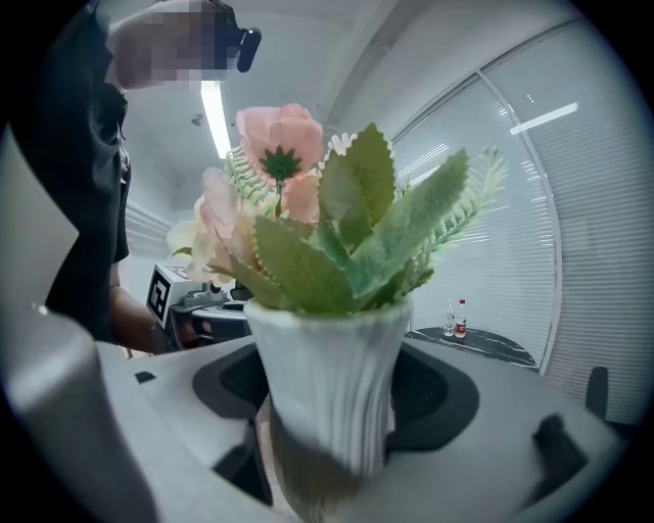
Along the camera's viewing axis, point (x=201, y=149) is 1.89 m out.
Looking through the camera, point (x=413, y=159) is about 1.14 m away.
Looking through the camera, point (x=421, y=308) is about 1.20 m away.
Point (x=363, y=126) lies at roughly 1.63 m from the camera.
The scene depth at point (x=453, y=276) is 0.93 m.
Measured from the camera, point (x=338, y=120) is 2.08 m away.
Point (x=438, y=150) lies at roughly 0.90 m from the camera.
A straight line from point (x=421, y=308) to point (x=338, y=120) would be 3.01 m long.
